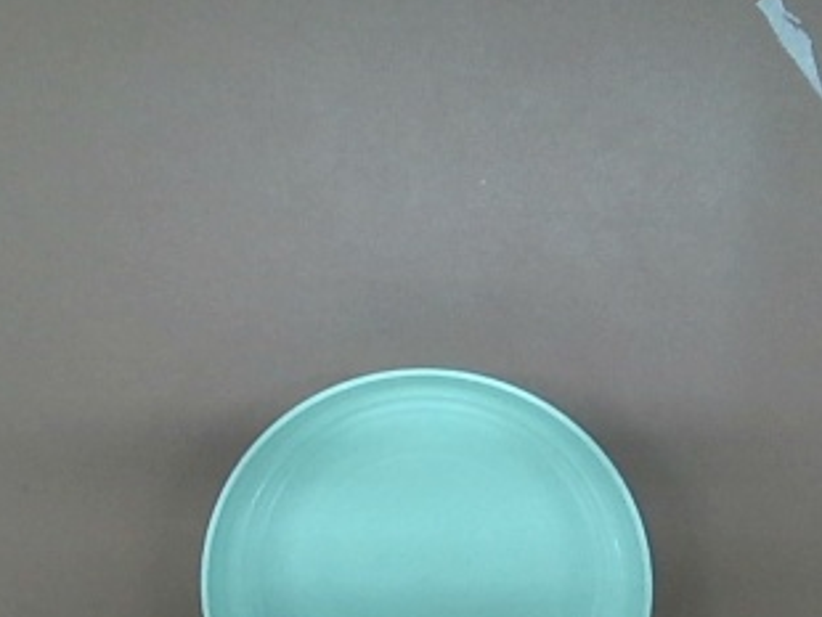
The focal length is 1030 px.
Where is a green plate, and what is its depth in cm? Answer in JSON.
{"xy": [428, 575], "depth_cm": 47.6}
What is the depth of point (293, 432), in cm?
45.4
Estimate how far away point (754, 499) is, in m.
0.466
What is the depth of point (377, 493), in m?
0.471
